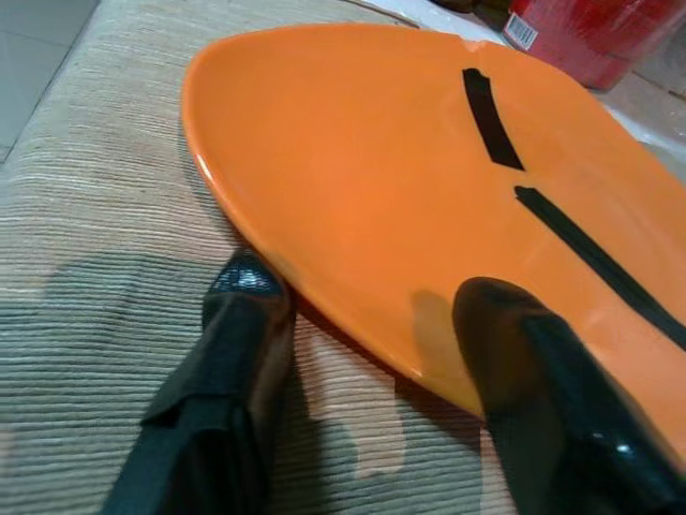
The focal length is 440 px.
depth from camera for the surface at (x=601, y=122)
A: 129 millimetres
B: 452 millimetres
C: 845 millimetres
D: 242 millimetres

D

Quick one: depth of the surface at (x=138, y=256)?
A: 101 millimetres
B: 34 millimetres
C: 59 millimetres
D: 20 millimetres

A

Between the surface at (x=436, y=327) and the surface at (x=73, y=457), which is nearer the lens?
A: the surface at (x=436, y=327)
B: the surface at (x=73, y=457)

B

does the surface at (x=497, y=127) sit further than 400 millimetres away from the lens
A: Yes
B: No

B

